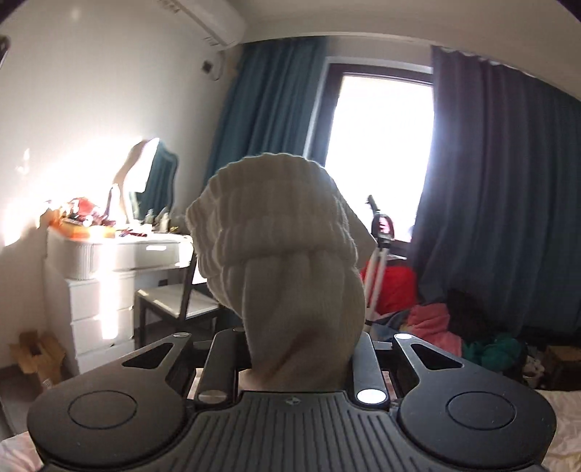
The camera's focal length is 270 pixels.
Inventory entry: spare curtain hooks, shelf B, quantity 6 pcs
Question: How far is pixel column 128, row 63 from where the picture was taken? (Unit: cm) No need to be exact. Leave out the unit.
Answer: 105

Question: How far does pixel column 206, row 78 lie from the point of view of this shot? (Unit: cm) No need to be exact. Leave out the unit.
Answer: 163

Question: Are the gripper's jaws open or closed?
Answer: Partly open

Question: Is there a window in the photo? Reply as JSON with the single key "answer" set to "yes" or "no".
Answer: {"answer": "yes"}

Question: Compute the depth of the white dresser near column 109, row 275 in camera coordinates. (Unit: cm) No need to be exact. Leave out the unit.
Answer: 97

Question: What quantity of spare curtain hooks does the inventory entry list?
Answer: The entry lists 6 pcs of spare curtain hooks.

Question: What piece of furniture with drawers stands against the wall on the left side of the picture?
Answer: A white dresser

